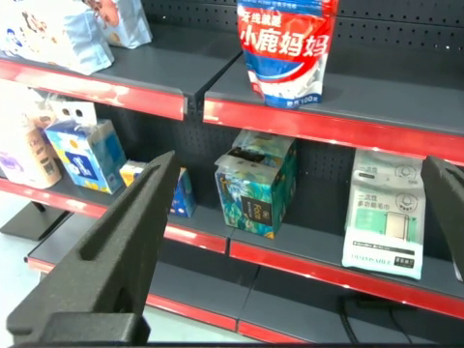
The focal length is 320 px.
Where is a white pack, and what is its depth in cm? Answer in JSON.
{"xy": [386, 217], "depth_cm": 71.4}
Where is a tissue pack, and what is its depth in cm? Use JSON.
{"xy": [84, 143], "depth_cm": 75.2}
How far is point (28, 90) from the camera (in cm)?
78.1
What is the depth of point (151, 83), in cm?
52.0
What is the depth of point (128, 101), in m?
0.536
